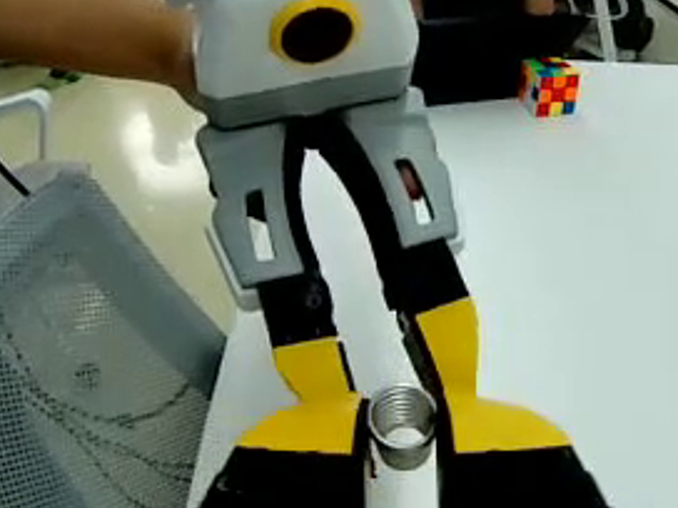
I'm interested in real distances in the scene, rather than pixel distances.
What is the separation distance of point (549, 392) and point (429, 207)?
0.686ft

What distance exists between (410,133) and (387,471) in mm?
207

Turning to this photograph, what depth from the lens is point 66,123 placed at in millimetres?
2394

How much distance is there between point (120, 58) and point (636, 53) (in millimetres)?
2821

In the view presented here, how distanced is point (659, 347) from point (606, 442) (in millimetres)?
93

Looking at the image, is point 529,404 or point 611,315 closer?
point 529,404

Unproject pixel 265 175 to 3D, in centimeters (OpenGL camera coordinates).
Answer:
(-2.6, 2.6, -17.9)

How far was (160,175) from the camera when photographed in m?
1.968

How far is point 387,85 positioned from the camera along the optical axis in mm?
181

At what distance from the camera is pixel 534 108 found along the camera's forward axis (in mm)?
592

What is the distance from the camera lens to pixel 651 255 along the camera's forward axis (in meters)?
0.401

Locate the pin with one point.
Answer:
(402,449)

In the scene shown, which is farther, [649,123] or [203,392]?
[649,123]

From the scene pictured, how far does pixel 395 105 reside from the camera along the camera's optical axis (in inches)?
7.50

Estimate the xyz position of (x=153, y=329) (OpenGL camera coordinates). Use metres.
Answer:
(-0.129, -0.057, -0.351)

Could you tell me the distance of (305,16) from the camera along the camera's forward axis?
14.0 centimetres

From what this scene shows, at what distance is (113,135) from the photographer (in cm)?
224.9

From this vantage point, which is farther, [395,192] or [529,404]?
[529,404]
